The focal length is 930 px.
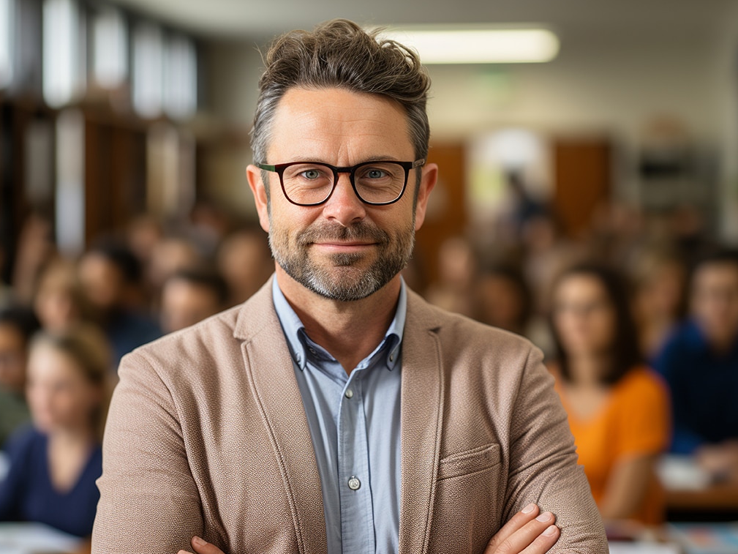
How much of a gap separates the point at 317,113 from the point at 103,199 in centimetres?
827

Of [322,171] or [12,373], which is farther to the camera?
[12,373]

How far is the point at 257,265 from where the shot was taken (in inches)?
197

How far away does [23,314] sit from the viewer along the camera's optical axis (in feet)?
12.1

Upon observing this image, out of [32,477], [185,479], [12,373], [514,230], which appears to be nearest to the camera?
[185,479]

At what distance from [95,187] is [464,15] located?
4822 mm

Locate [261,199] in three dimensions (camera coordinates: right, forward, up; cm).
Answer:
(-17, 148, 12)

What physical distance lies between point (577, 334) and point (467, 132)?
1114cm

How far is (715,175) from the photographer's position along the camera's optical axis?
13130 mm

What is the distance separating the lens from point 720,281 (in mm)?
3784

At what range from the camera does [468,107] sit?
1382 cm

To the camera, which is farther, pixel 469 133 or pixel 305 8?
pixel 469 133

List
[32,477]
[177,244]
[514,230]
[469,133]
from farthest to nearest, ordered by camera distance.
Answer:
[469,133], [514,230], [177,244], [32,477]

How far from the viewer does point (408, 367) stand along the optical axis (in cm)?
146

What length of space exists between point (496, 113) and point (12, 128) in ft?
26.6

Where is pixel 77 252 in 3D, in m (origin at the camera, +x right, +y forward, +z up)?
(-2.43, 7.71, 0.20)

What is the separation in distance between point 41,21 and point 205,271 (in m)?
6.04

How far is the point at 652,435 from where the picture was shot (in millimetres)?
2841

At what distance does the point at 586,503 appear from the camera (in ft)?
4.76

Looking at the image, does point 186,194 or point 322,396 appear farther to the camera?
point 186,194

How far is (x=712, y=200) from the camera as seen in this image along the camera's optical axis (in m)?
13.0

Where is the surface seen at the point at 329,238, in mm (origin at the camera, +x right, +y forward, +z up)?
(-57, 1352, 56)

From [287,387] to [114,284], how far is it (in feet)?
11.0
